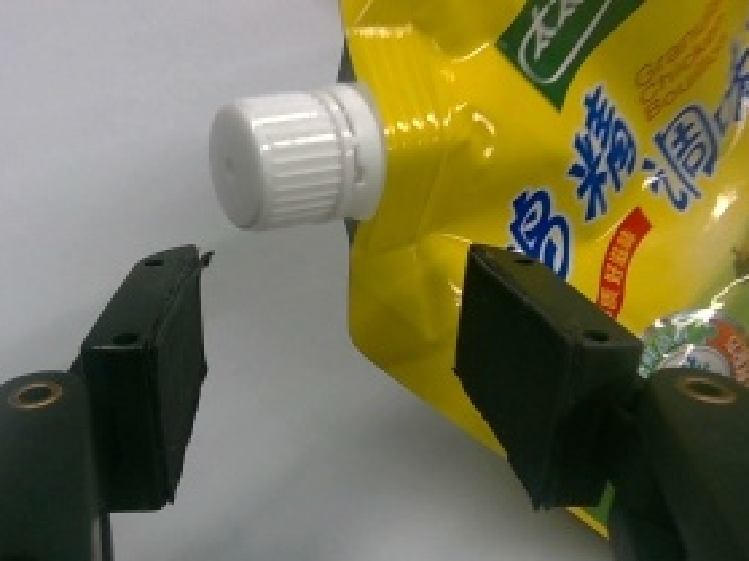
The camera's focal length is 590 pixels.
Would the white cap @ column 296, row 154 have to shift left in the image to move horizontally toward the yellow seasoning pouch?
No.

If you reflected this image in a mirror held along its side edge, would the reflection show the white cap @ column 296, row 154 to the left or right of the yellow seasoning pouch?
Right.

